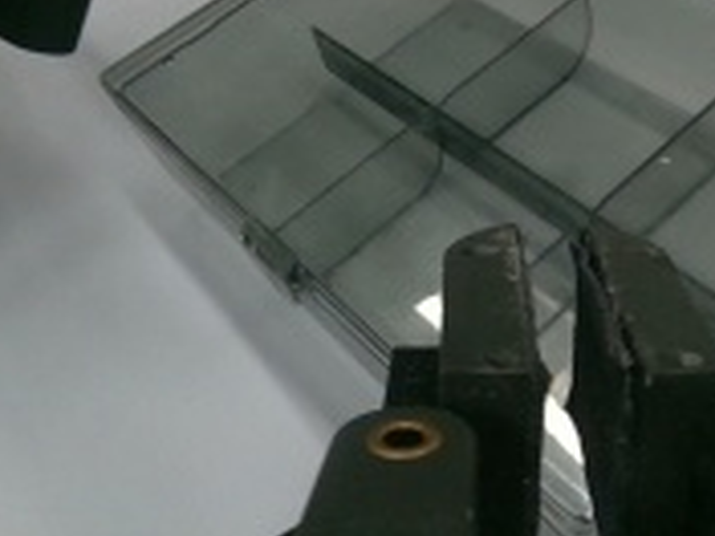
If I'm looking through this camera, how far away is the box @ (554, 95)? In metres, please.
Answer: Roughly 0.261 metres
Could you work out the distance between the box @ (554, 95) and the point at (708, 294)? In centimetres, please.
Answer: Roughly 8.6 centimetres
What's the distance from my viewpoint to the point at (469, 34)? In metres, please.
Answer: Roughly 0.289 metres
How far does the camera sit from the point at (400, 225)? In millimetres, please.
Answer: Roughly 249 millimetres
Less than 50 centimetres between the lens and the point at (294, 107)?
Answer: Yes
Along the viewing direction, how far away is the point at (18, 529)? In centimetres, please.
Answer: Roughly 23.4 centimetres
